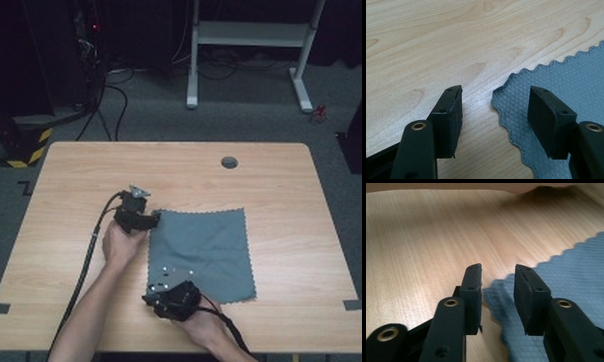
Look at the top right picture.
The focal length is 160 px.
Between pixel <370, 129> and the cloth near <590, 75>, the lens is nearest to pixel <370, 129>.
From the lens, pixel <561, 123> is about 6.9 cm away.
Out of pixel <535, 117> and pixel <521, 14>, closest to the camera is pixel <535, 117>.
Looking at pixel <530, 159> and pixel <512, 53>, the one further back is pixel <512, 53>.
The z-distance from the camera to pixel <592, 149> is 5.5 cm.
